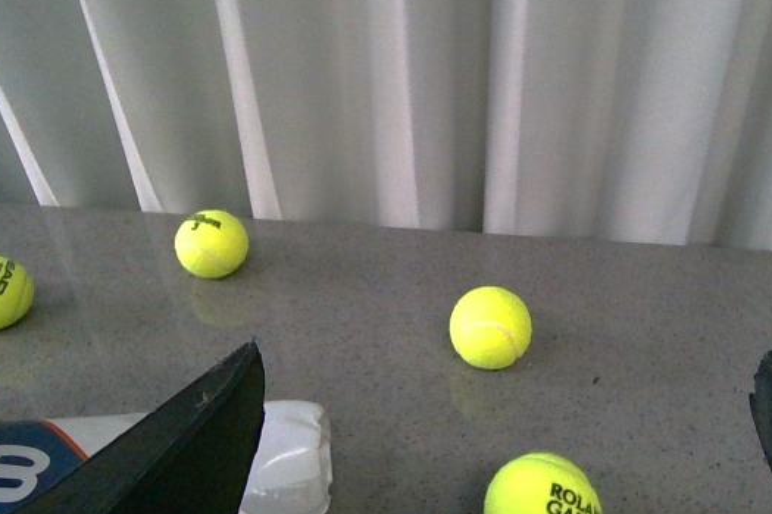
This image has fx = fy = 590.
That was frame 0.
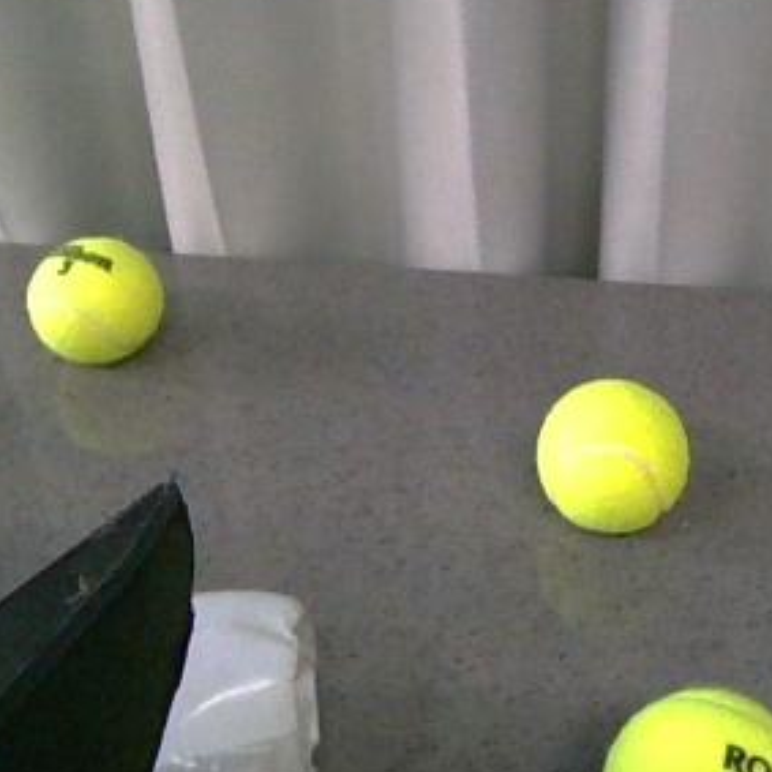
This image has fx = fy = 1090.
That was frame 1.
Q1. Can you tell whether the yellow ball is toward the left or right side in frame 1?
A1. left

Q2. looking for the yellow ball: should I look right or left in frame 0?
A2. left

